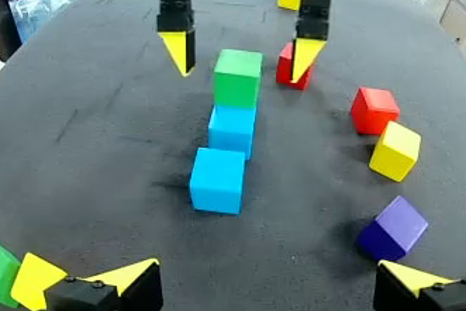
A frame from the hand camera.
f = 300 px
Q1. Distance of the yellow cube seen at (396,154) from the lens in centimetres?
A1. ~20.7 cm

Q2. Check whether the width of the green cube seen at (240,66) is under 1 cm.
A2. No

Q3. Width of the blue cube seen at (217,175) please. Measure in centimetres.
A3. ~3.1 cm

